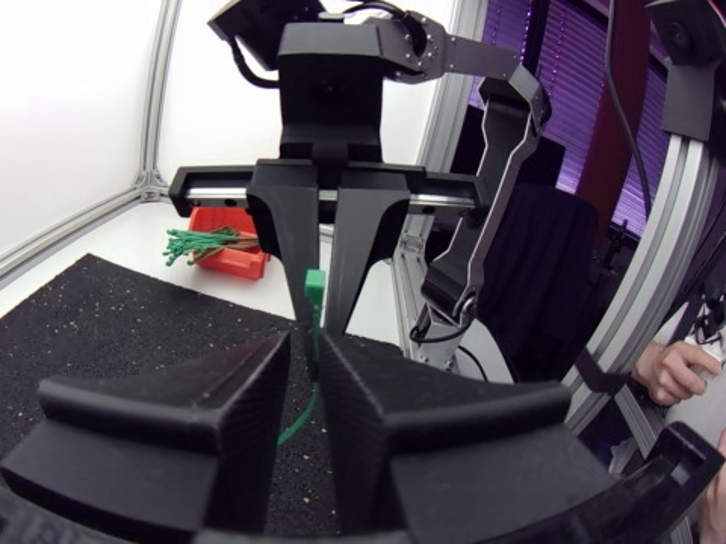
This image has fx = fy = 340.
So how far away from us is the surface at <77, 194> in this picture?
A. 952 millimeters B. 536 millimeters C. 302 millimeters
B
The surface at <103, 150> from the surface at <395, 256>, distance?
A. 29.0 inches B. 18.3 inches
A
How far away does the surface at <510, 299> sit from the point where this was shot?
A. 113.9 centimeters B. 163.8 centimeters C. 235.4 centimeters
A
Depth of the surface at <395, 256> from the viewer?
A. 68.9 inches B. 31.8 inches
B
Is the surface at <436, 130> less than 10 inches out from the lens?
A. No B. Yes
A
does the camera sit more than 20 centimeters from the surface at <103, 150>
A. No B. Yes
B
